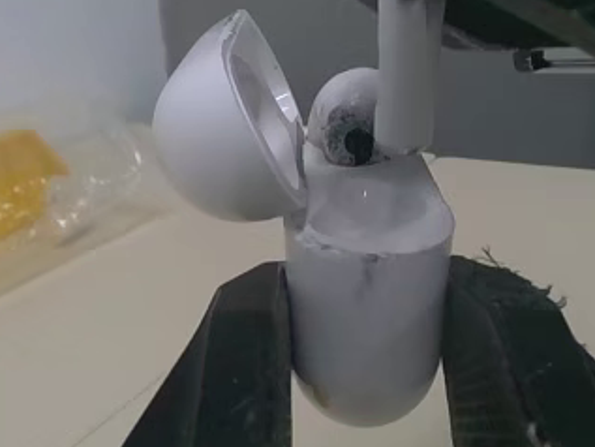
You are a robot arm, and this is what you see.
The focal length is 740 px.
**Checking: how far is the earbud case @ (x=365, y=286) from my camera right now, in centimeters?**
Approximately 8.2 cm

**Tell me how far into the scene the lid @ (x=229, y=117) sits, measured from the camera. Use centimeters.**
Approximately 7.8 cm

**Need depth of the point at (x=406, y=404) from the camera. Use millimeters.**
Approximately 91 mm

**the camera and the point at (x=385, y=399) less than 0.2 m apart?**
Yes

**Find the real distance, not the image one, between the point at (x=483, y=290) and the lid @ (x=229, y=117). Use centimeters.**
Approximately 3.3 cm

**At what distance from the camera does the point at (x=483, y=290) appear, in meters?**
Approximately 0.081 m

